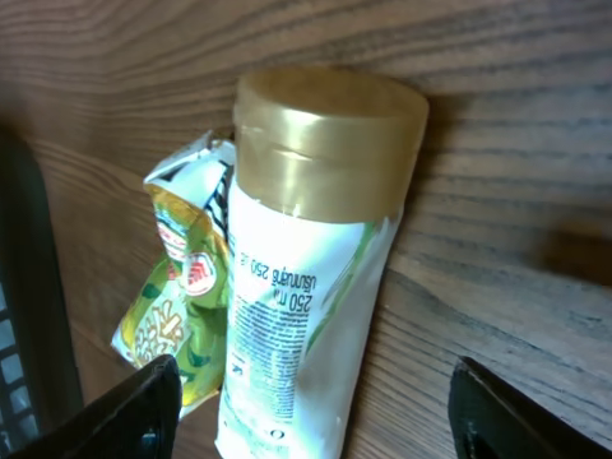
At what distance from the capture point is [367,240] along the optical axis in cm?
10.6

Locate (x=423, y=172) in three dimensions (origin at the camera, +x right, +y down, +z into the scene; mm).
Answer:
(36, -17, 125)

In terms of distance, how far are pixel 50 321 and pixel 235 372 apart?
0.32 meters

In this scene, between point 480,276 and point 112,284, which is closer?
point 480,276

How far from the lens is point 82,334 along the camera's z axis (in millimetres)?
374

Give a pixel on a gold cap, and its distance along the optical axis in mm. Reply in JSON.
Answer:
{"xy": [329, 133], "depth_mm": 91}

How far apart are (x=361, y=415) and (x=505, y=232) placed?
0.10 meters

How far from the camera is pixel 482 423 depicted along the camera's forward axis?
0.08 m

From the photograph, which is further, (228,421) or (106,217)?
(106,217)

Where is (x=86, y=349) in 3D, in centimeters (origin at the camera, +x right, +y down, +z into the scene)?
(-20.1, 11.1, 38.1)

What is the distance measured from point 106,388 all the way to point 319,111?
0.38 metres

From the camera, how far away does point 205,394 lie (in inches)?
7.27

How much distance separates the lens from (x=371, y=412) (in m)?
0.16

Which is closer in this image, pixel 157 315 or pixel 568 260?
pixel 568 260

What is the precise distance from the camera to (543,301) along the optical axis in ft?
0.37

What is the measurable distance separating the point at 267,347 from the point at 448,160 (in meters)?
0.07

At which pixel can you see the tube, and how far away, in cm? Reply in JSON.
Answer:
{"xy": [305, 293], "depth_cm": 10.9}

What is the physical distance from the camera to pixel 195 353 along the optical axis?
161 mm

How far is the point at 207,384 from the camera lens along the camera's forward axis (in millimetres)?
176
